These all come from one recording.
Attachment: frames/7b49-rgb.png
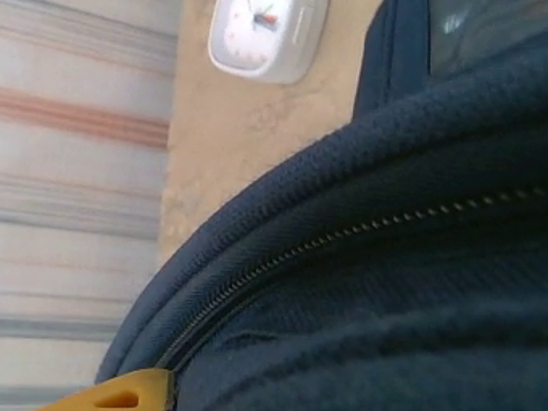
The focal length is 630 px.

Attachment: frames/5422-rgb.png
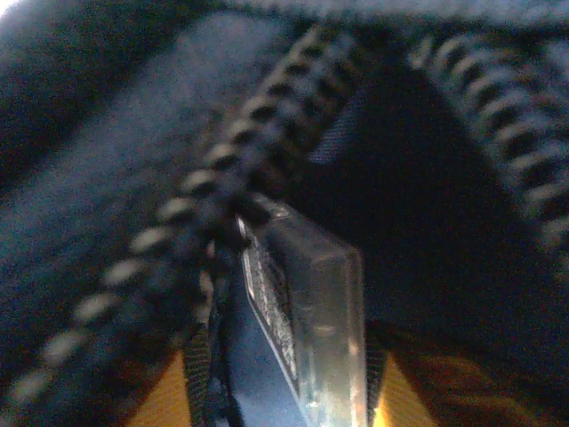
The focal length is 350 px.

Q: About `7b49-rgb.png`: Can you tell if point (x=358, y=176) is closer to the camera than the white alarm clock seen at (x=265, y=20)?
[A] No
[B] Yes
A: [B] Yes
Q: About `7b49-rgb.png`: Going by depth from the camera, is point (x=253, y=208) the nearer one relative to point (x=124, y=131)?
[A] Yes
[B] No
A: [A] Yes
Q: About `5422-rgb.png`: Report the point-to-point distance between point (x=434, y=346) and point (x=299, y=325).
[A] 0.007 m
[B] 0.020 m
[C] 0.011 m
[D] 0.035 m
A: [D] 0.035 m
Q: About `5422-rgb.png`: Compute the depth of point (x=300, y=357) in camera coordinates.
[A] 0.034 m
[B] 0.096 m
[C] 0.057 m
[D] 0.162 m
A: [B] 0.096 m
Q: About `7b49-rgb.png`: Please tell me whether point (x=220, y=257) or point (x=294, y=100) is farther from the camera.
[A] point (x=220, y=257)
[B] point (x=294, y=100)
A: [B] point (x=294, y=100)
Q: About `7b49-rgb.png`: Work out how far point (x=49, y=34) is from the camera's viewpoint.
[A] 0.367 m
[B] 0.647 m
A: [B] 0.647 m
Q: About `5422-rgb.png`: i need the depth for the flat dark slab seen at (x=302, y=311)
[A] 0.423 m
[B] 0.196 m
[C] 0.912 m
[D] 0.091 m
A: [D] 0.091 m
